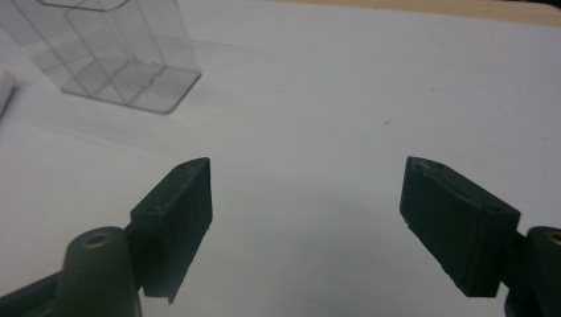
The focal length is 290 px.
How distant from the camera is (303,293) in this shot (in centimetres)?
14.6

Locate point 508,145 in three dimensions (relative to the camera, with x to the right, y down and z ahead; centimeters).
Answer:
(15.1, -0.8, 18.8)

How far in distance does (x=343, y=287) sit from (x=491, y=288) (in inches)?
3.40

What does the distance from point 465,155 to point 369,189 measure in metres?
0.069

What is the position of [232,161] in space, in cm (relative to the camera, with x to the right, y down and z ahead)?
(-3.3, 0.3, 20.1)

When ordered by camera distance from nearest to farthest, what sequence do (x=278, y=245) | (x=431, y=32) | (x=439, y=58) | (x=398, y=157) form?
1. (x=278, y=245)
2. (x=398, y=157)
3. (x=439, y=58)
4. (x=431, y=32)

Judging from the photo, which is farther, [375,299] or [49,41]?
[49,41]

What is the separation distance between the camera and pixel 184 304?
147 millimetres

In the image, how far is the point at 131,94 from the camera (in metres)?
0.227

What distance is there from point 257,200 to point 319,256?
5.1 centimetres

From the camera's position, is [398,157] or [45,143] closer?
[398,157]

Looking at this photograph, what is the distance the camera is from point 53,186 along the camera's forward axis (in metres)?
0.200

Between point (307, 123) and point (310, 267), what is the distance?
0.347 ft

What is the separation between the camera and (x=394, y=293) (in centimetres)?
14.2

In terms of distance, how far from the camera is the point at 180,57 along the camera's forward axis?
9.14 inches

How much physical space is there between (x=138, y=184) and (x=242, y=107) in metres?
0.097

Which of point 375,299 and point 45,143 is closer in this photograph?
point 375,299

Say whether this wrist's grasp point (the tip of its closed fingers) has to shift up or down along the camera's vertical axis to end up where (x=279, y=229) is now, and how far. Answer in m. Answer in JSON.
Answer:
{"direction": "down", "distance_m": 0.035}

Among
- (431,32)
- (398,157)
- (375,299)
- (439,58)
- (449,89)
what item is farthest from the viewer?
(431,32)

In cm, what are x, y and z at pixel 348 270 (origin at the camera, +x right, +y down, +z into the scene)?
(3.6, 5.9, 15.1)

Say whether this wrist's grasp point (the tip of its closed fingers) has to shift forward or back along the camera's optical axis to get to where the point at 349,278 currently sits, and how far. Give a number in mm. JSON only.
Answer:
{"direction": "forward", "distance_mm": 36}

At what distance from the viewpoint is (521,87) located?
0.218m

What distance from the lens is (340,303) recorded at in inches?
5.57

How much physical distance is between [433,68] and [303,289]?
208 mm

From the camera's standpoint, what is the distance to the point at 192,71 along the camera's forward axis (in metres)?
0.252

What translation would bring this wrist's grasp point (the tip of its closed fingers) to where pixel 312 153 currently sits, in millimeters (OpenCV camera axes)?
(14, -9, 87)

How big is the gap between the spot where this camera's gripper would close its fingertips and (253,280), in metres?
0.074
